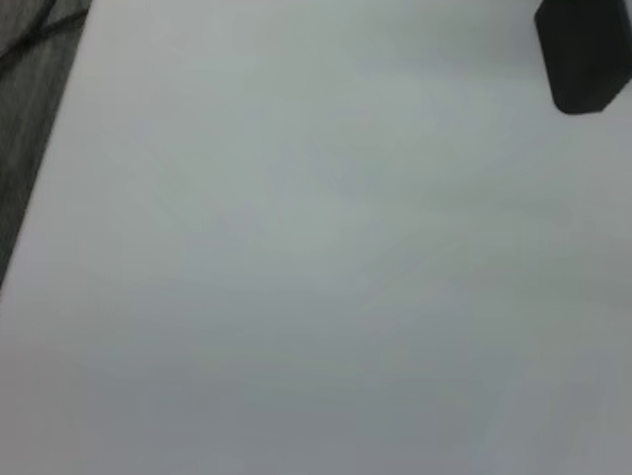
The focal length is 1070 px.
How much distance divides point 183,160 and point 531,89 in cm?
8.8

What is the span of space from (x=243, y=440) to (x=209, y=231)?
2.00 inches

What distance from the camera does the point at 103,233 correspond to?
255 mm

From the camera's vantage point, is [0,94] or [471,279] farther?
[0,94]

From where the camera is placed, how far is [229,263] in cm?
24.9

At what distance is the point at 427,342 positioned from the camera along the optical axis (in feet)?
0.78

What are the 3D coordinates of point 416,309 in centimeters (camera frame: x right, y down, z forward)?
(2.3, 1.6, 24.0)

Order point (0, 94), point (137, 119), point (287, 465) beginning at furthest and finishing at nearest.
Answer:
point (0, 94), point (137, 119), point (287, 465)

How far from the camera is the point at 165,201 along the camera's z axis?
258mm

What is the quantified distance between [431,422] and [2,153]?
990 mm

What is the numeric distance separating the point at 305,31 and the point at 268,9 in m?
0.01

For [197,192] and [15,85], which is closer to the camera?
[197,192]

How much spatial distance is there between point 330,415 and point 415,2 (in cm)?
11.2

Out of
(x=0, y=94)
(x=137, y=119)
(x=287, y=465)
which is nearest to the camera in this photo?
(x=287, y=465)

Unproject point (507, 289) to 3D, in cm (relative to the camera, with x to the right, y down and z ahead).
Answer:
(4.3, 1.2, 24.0)

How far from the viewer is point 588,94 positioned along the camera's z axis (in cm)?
16.6

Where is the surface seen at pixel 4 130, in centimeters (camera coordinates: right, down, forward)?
(-32.9, -11.4, 115.7)

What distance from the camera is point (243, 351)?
239mm

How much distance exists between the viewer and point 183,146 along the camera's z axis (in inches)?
10.40

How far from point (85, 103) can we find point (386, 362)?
102mm

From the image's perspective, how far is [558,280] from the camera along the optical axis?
0.789ft

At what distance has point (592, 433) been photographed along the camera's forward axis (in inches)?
8.85

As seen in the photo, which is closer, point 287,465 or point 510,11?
point 287,465
